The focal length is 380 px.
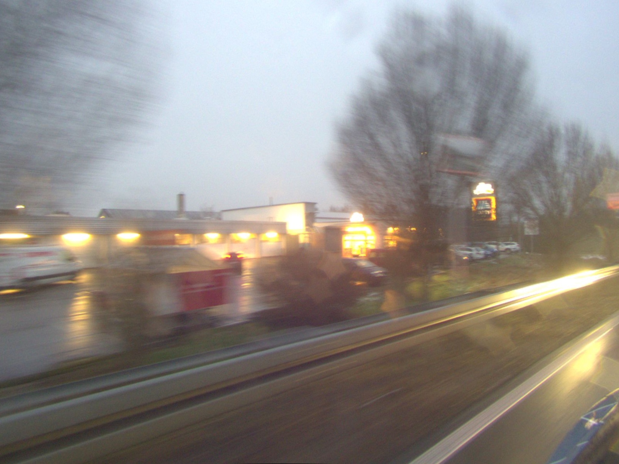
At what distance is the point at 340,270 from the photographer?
13460 mm

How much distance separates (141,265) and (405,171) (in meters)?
7.74

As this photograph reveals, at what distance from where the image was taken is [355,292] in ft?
45.1

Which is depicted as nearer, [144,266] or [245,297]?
[144,266]

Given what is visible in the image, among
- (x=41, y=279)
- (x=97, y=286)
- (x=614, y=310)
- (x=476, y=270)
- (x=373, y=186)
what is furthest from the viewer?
(x=476, y=270)

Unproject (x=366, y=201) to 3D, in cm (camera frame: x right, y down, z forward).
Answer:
(165, -87, 1138)

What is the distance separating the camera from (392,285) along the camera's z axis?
21.0 meters

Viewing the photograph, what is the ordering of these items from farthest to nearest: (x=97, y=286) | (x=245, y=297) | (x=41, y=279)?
(x=41, y=279) > (x=245, y=297) > (x=97, y=286)

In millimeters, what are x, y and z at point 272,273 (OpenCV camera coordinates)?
(-1299, 1390, 13462)

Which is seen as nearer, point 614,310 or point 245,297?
point 614,310

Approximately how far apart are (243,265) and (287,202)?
1210 inches

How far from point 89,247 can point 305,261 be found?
6.67 metres

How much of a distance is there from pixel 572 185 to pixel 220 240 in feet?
119

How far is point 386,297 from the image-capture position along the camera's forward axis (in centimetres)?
1886

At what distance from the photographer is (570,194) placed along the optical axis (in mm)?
18938

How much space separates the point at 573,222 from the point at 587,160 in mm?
2879

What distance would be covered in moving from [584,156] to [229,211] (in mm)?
58335

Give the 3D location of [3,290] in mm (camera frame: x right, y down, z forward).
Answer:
(-16014, 2984, 19171)

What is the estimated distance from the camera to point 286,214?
60.4m

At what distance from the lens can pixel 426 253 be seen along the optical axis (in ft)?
38.3

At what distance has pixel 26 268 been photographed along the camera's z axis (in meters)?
19.0

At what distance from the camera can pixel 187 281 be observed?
11133 mm

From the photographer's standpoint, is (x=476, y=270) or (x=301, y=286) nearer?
(x=301, y=286)
